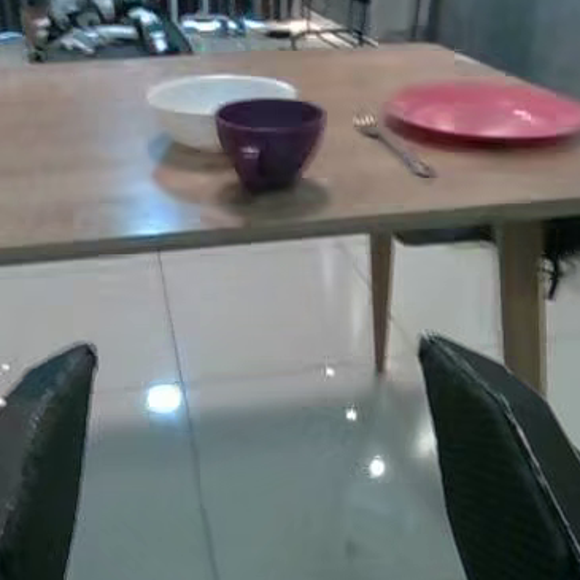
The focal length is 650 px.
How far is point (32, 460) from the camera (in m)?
0.076
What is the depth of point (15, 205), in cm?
54.4
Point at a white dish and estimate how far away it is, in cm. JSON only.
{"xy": [220, 89], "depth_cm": 68.9}
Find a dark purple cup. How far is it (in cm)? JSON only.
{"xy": [255, 143], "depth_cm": 48.9}
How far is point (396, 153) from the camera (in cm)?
61.9
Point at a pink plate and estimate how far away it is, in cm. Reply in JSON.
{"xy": [463, 112], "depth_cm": 71.9}
